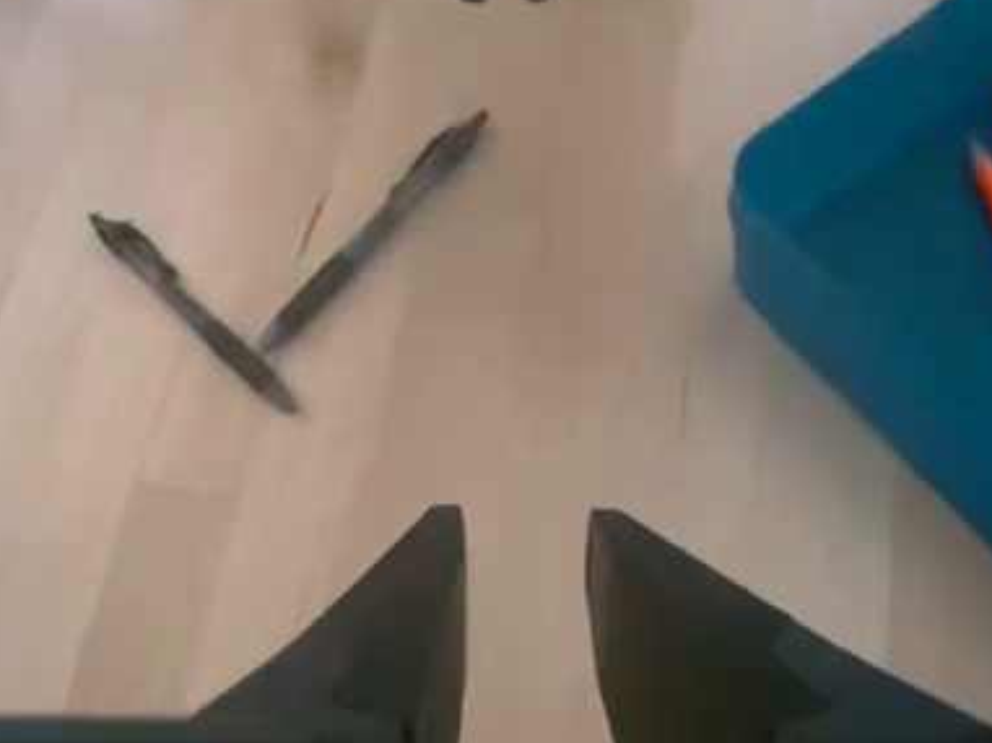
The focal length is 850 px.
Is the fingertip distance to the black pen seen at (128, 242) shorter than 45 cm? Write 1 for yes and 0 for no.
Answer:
1
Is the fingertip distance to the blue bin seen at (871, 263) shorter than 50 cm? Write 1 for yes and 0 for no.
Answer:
1
